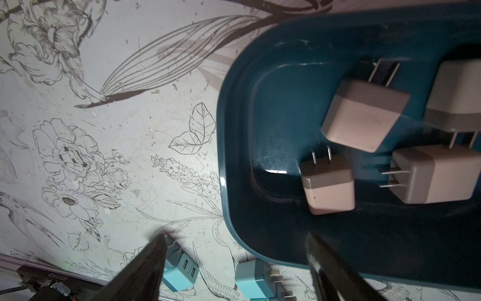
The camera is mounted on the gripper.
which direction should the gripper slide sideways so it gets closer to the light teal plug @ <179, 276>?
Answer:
left
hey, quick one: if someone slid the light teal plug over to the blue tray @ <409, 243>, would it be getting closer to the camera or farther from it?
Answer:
closer
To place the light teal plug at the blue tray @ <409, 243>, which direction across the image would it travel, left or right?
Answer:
right
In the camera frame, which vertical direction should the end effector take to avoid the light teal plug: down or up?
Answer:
up
